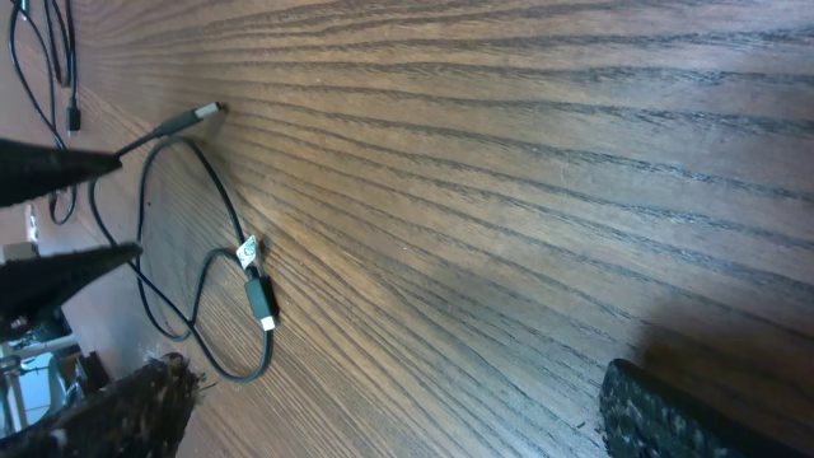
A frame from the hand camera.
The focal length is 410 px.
The small pale tag lies ahead of the gripper tips, along the gripper axis, by 116 millimeters.
The left/right displacement of the small pale tag relative to the tool tip is 81 millimeters to the left.
